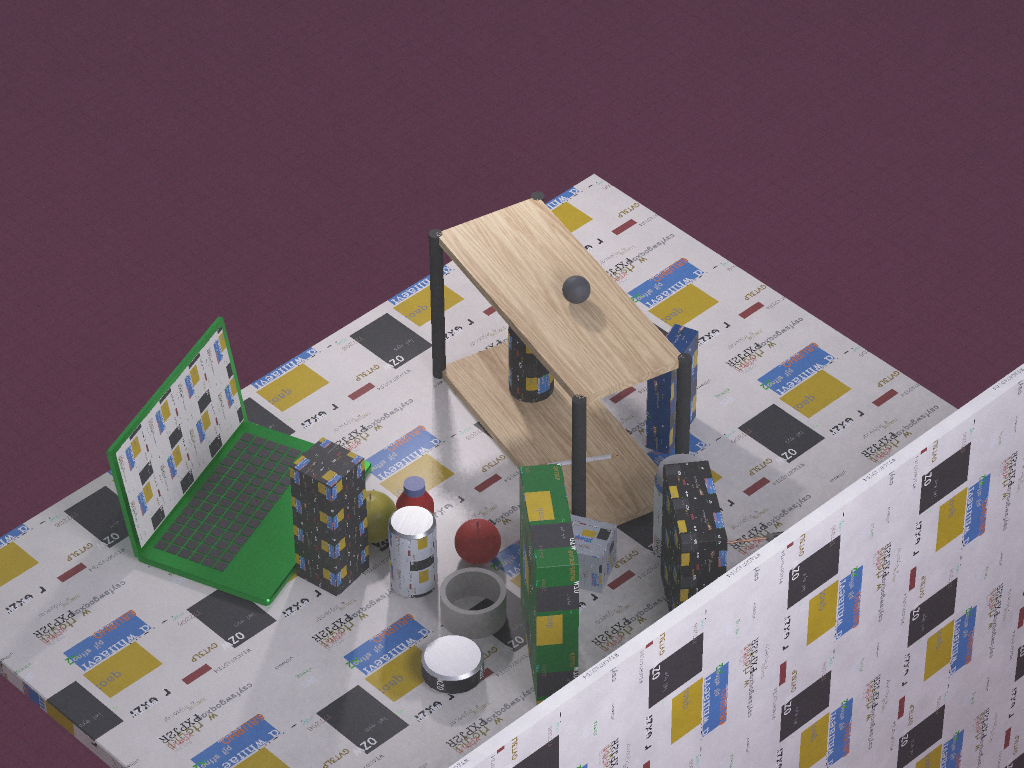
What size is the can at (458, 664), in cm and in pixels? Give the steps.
Actual span ≈ 8.4 cm
Opposite edges: (421, 664), (483, 664)
Span in the image = 483 − 421 = 62 px
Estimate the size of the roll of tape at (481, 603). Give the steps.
Actual span ≈ 8.9 cm
Opposite edges: (440, 603), (505, 603)
Span in the image = 505 − 440 = 65 px
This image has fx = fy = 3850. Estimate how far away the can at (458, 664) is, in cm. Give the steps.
Depth = focal length × actual span ÷ span in the image = 3850 × 8.4 ÷ 62 = 521.6 cm
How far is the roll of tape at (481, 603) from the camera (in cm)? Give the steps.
Depth = focal length × actual span ÷ span in the image = 3850 × 8.9 ÷ 65 = 527.2 cm
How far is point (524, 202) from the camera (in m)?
5.549
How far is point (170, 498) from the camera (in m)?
5.432
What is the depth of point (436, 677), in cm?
518.0
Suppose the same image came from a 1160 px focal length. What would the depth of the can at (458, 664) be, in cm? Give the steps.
Depth = focal length × actual span ÷ span in the image = 1160 × 8.4 ÷ 62 = 157.2 cm
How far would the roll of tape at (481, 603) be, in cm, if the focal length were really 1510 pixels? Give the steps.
Depth = focal length × actual span ÷ span in the image = 1510 × 8.9 ÷ 65 = 206.8 cm
